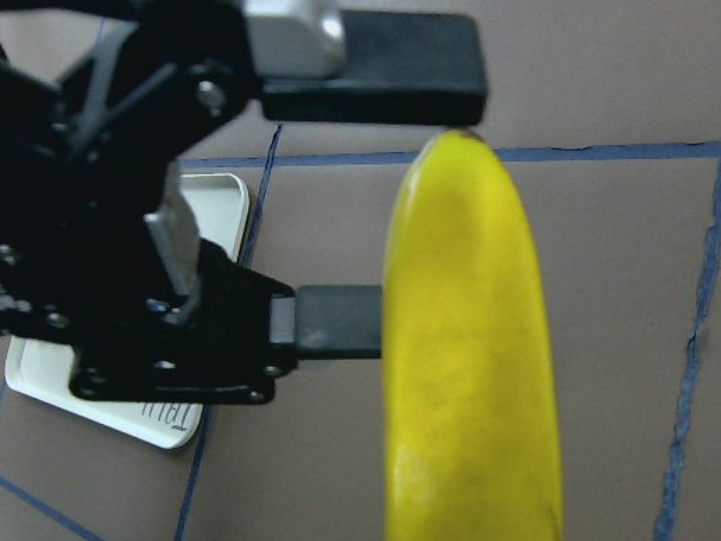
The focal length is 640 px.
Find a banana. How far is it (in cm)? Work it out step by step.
Location: (473, 483)
Edges: (384, 389), (553, 386)
Size in the image = √((553 - 384)² + (389 - 386)²) = 169 px
Physical size ≈ 3.4 cm
Depth = focal length · physical size / size in the image = 640 · 3.4 / 169 = 12.9 cm
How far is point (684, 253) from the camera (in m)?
0.382
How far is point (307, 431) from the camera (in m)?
0.517
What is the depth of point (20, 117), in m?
0.142
